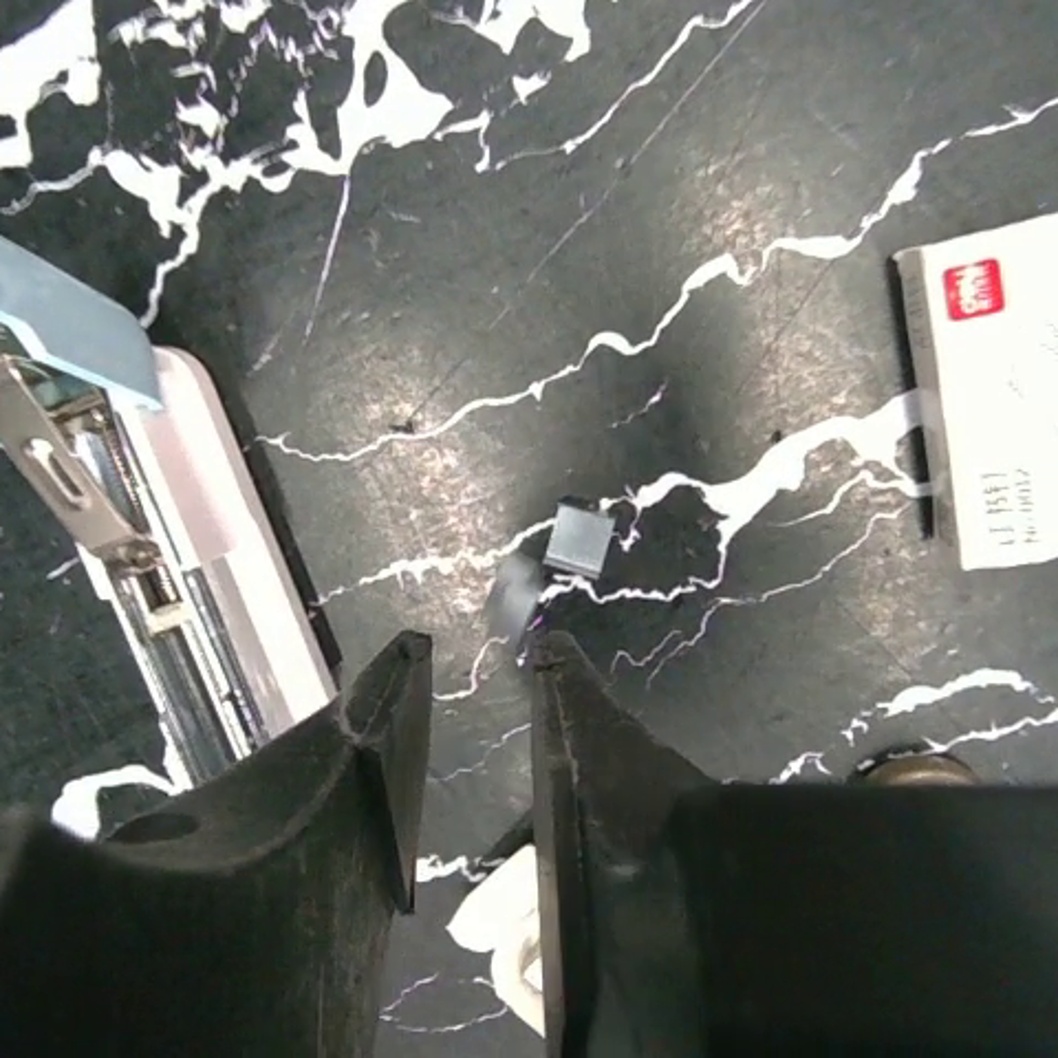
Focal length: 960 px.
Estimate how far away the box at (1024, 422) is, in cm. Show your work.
Actual size ≈ 5.4 cm
Opposite edges: (994, 231), (1046, 560)
Size in pixels = √((1046 - 994)² + (560 - 231)²) = 333 px
Depth = focal length × actual size / size in pixels = 960 × 5.4 / 333 = 15.6 cm
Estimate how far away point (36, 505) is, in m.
0.207
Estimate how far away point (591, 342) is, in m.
0.181
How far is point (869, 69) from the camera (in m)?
0.164
